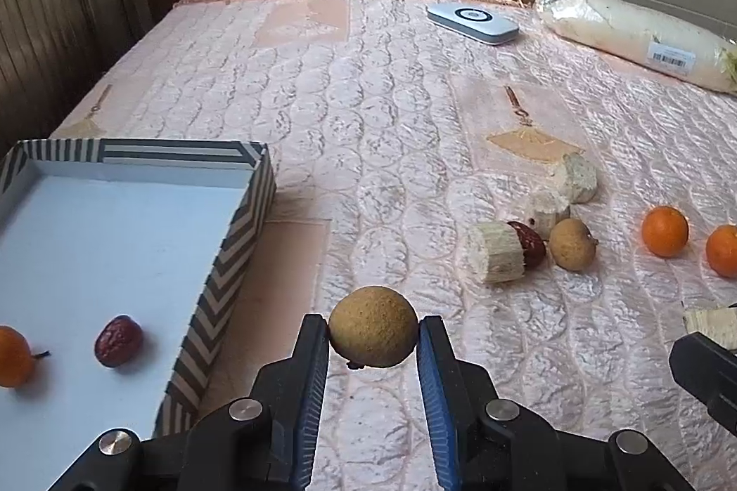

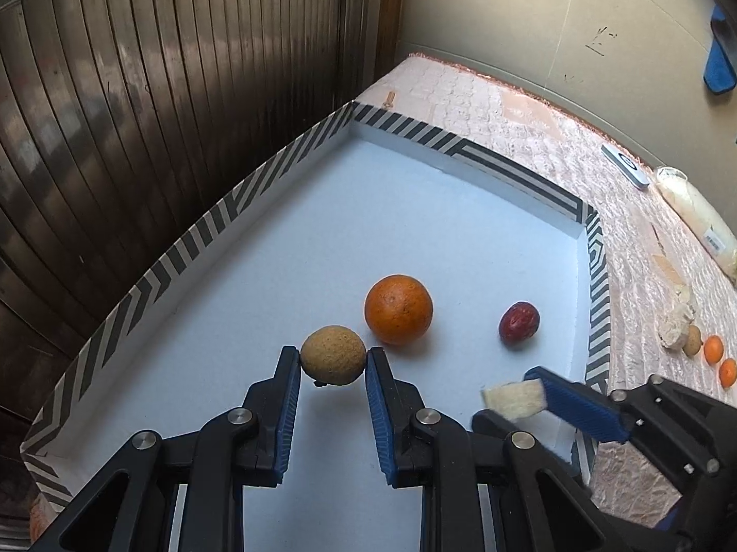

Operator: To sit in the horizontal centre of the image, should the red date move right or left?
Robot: Left
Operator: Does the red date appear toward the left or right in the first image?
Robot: Left
